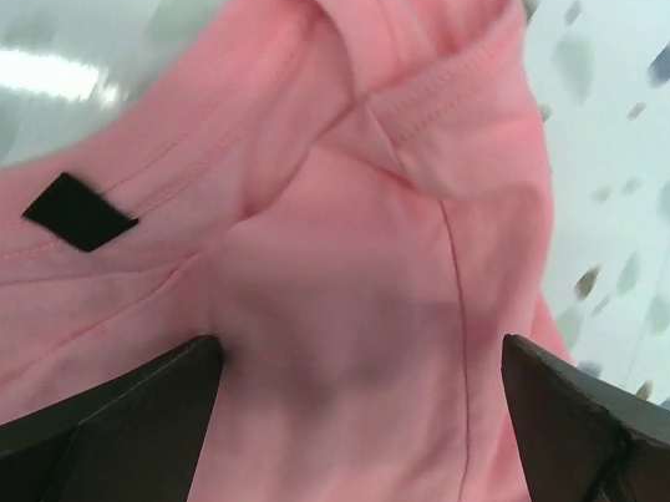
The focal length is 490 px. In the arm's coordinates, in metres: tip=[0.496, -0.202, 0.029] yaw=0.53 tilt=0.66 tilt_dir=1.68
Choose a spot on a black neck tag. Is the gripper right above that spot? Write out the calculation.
Black neck tag: at (69, 209)
Going straight down, the gripper lands at: (349, 331)
Gap right in the image ≈ -0.075 m
Gap up in the image ≈ 0.043 m
Image right, in the arm's axes = (cos(yaw), sin(yaw)) = (cos(0.53), sin(0.53)) = (0.863, 0.506)
Image up, in the arm's axes = (-sin(yaw), cos(yaw)) = (-0.506, 0.863)
Move = gap right × image right + gap up × image up = -0.075 × (0.863, 0.506) + 0.043 × (-0.506, 0.863) = (-0.086, -0.001) m
Goal = tip + move = (0.496, -0.202) + (-0.086, -0.001) = (0.410, -0.203) m
Distance to move = √((-0.086)² + (-0.001)²) = 0.086 m
Lined up (within 0.02 m)? 0.086 ≥ 0.02, so no
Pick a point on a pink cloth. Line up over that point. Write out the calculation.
Pink cloth: at (331, 173)
Going straight down, the gripper lands at: (349, 331)
Gap right in the image ≈ -0.005 m
Gap up in the image ≈ 0.051 m
Image right, in the arm's axes = (cos(yaw), sin(yaw)) = (cos(0.53), sin(0.53)) = (0.863, 0.506)
Image up, in the arm's axes = (-sin(yaw), cos(yaw)) = (-0.506, 0.863)
Move = gap right × image right + gap up × image up = -0.005 × (0.863, 0.506) + 0.051 × (-0.506, 0.863) = (-0.030, 0.041) m
Goal = tip + move = (0.496, -0.202) + (-0.030, 0.041) = (0.466, -0.161) m
Distance to move = √((-0.030)² + 0.041²) = 0.051 m
Lined up before the move (within 0.02 m)? 0.051 ≥ 0.02, so no
